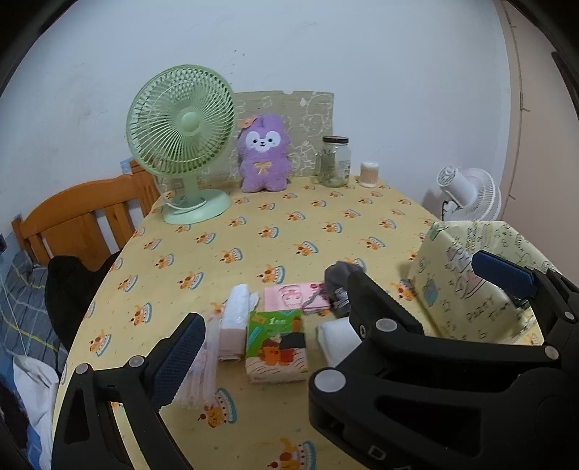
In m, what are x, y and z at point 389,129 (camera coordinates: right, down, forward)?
(0.331, -0.419, 0.623)

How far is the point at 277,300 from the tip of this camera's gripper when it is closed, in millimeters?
124

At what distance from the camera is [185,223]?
0.434 metres

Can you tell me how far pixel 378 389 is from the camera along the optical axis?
0.146 feet

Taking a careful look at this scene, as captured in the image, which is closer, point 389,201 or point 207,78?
point 207,78

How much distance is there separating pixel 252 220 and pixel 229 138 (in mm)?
177

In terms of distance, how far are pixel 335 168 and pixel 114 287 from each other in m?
0.573

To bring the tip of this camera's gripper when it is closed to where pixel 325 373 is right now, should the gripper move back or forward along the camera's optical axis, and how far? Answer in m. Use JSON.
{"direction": "back", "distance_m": 0.080}

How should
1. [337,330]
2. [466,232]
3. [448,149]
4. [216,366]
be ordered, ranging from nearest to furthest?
1. [216,366]
2. [337,330]
3. [466,232]
4. [448,149]

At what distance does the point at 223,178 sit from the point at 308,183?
257 mm

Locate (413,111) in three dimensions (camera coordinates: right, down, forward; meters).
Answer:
(0.432, -0.503, 0.589)

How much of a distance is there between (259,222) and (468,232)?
36.1cm

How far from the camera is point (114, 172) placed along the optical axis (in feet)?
1.682

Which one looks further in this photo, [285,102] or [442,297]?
[285,102]

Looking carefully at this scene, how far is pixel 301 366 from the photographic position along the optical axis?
0.169m

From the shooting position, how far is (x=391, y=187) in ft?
1.994

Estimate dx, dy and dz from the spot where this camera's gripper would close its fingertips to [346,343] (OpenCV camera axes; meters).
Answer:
(0.049, 0.047, 0.054)

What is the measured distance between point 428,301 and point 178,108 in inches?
18.22

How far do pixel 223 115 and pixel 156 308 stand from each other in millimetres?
345

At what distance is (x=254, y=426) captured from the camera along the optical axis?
0.462 ft

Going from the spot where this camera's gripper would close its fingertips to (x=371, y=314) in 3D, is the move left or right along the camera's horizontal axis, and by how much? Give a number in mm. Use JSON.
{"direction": "right", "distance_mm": 29}

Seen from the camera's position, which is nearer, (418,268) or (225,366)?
(225,366)

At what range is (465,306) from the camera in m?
0.162

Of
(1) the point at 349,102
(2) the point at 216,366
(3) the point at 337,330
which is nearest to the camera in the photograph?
(2) the point at 216,366

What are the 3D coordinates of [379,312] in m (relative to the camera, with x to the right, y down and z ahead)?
(0.032, 0.022, 0.075)

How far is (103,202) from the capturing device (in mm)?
530

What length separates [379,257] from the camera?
328 mm
